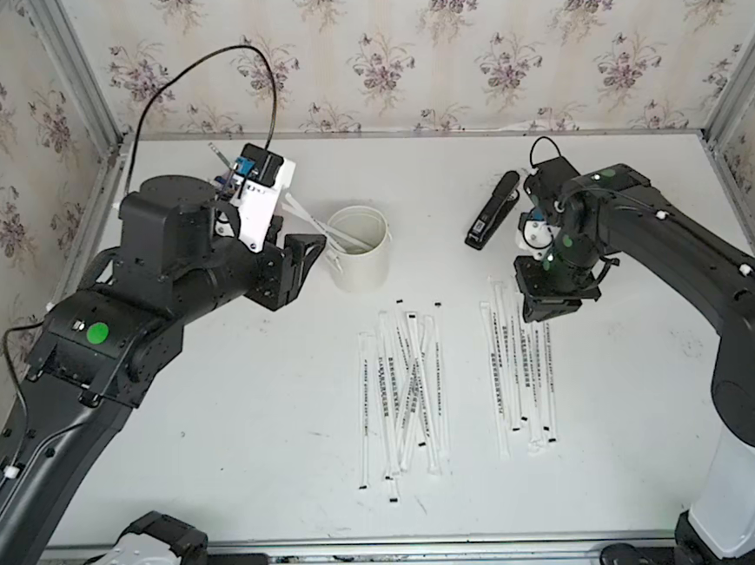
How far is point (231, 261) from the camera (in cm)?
56.0
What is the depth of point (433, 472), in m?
0.834
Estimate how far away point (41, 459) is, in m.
0.408
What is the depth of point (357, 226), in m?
0.991
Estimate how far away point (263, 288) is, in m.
0.593
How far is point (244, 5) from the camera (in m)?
1.061
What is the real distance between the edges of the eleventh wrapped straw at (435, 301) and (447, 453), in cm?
22.3
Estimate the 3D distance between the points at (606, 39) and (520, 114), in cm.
21.5
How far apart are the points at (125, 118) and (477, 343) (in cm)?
79.5
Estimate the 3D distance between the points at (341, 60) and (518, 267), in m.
0.542
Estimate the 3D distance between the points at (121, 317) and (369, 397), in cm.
51.3
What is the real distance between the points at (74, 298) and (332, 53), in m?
0.761
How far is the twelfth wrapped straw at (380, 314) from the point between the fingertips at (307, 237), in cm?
34.4
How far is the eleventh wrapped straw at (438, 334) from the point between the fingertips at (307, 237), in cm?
35.9
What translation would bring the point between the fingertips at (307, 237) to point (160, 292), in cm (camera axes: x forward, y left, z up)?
-20.2, 8.3, -2.8
